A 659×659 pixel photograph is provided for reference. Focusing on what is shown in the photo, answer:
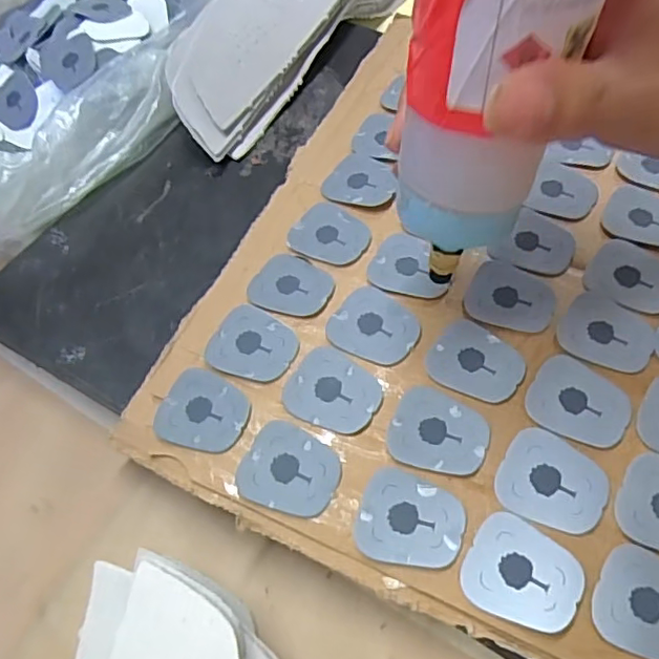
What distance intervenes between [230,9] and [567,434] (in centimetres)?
30.6

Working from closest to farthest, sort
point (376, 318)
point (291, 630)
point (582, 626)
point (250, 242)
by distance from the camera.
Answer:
1. point (582, 626)
2. point (291, 630)
3. point (376, 318)
4. point (250, 242)

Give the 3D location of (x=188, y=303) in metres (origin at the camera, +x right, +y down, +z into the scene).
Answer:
(-0.069, -0.013, 0.289)

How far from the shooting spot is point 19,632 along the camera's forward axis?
0.235 m

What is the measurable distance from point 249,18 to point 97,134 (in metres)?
0.115

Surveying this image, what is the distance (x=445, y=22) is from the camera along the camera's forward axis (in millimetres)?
158

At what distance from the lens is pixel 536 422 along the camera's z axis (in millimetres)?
238

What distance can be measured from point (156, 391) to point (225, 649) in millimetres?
110

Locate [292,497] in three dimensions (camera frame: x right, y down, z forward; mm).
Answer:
(-14, 66, 229)

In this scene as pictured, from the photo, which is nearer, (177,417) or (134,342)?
(177,417)

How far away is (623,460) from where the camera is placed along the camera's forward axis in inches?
9.02

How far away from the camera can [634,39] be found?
0.173 metres

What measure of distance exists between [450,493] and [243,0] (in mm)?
312

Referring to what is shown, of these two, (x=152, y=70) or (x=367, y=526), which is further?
(x=152, y=70)

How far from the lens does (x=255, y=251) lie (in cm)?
29.8

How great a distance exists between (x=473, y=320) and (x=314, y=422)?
8.5 cm

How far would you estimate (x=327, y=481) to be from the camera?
0.760 ft

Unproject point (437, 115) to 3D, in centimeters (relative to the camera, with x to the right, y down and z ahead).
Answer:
(3.2, -6.3, 17.5)

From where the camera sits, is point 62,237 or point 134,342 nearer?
point 134,342

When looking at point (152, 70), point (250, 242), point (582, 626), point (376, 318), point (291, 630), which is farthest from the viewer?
point (152, 70)

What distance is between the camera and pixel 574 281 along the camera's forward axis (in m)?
0.275

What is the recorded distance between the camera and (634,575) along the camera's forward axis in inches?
8.23

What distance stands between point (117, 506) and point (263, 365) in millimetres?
90
